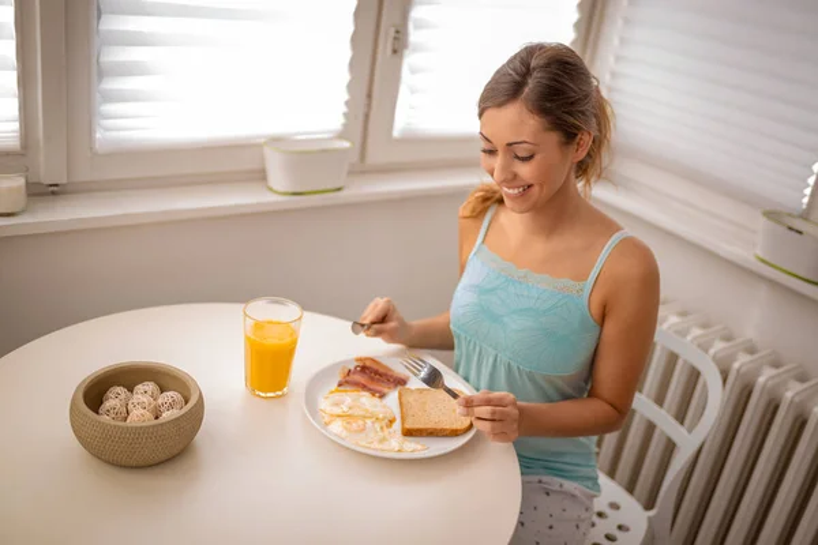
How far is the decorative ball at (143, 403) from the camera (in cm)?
104.9
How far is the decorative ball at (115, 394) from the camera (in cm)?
106.5
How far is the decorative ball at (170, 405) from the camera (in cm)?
106.7
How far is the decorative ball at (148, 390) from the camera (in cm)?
107.8
